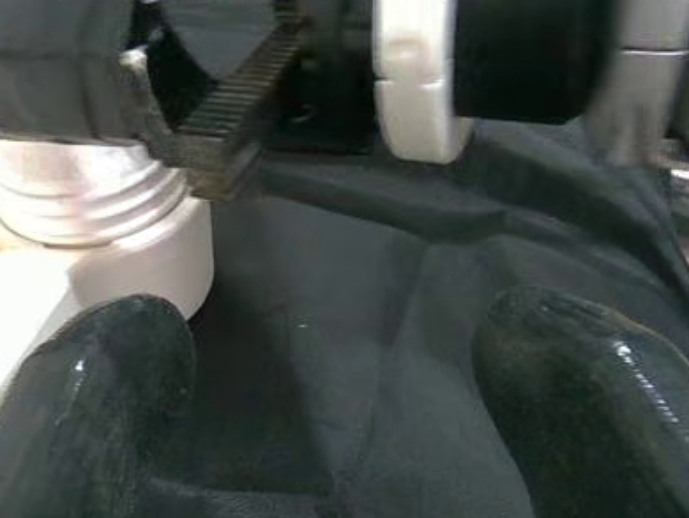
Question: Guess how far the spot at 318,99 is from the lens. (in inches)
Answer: I'd estimate 4.5 inches.

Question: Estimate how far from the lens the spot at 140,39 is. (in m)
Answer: Around 0.110 metres.

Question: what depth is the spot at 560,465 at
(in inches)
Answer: That's 3.0 inches.

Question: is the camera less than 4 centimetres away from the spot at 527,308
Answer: no

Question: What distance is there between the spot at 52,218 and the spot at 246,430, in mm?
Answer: They're about 70 millimetres apart.

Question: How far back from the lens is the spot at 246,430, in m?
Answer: Roughly 0.174 metres.

